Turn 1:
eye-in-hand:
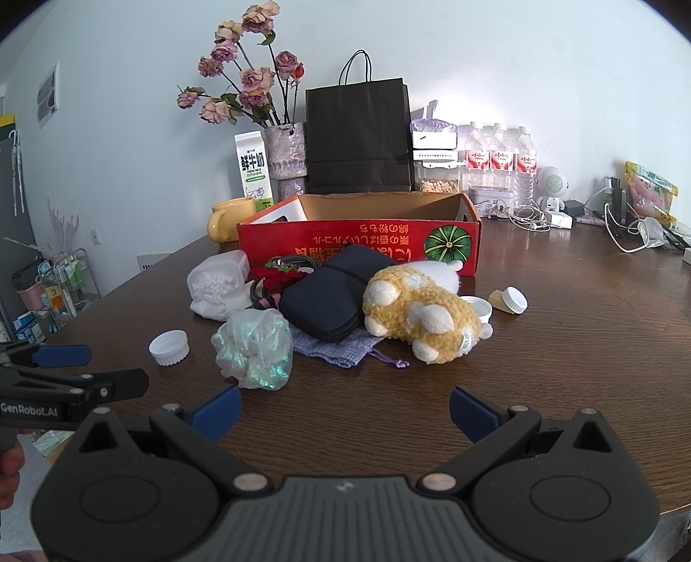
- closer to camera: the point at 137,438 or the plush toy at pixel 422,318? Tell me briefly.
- The point at 137,438 is the nearer one.
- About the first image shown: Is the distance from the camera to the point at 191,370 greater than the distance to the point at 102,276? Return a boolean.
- False
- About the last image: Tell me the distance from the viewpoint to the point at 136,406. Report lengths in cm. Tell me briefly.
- Roughly 22 cm from the viewpoint.
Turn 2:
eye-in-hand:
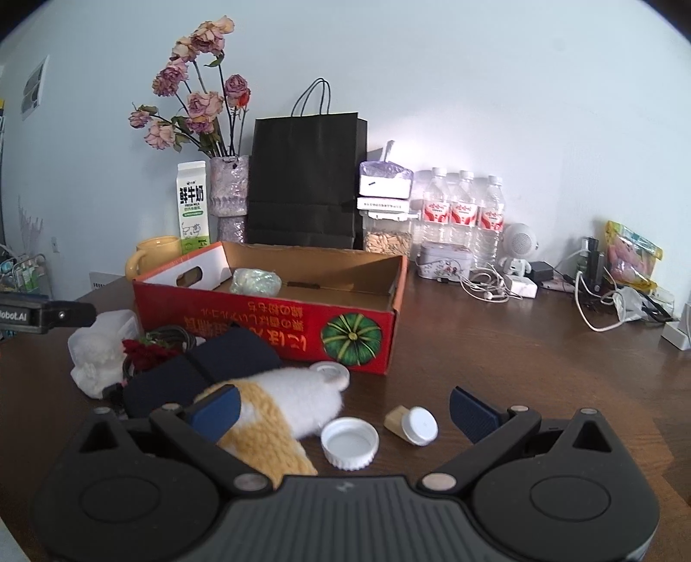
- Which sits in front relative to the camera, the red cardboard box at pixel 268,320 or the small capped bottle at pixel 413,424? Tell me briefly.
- The small capped bottle sits closer.
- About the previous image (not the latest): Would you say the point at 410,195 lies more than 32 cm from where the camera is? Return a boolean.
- True
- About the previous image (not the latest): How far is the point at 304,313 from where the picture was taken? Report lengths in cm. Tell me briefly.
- 28 cm or so.
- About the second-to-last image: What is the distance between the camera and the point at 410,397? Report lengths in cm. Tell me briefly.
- 22 cm, roughly.
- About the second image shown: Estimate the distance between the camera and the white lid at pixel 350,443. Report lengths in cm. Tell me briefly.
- 22 cm, roughly.
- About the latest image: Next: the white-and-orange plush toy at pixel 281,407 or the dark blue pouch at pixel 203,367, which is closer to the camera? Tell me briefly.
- The white-and-orange plush toy is nearer.
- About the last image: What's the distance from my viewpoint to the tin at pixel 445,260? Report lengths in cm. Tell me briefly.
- About 61 cm from the camera.
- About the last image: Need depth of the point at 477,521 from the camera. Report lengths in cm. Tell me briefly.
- About 4 cm.
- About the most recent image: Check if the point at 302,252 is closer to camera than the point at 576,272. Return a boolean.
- True
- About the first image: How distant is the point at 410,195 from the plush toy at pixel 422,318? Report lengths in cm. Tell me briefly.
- About 40 cm.
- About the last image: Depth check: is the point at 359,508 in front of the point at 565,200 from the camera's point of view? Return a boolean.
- True
